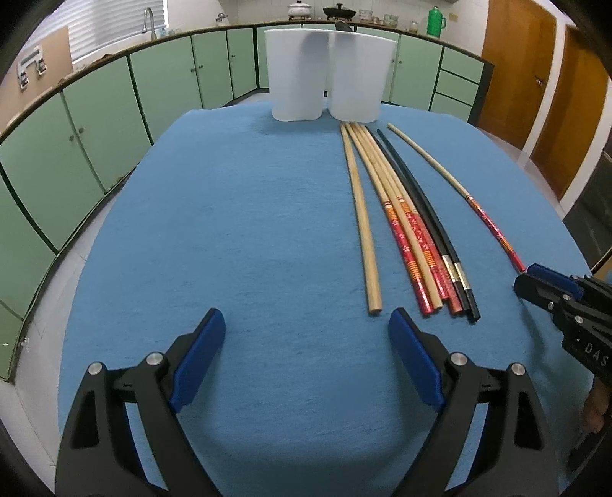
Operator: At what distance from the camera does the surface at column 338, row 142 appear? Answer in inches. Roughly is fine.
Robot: Depth: 9 in.
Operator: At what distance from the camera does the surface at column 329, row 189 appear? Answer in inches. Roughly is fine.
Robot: Depth: 7 in.
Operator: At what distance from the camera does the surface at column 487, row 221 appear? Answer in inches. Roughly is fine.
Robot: Depth: 6 in.
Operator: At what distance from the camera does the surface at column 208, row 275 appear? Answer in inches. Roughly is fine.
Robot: Depth: 5 in.
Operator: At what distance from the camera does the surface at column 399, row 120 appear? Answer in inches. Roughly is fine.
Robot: Depth: 11 in.
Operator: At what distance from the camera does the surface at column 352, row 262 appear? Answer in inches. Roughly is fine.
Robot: Depth: 5 in.
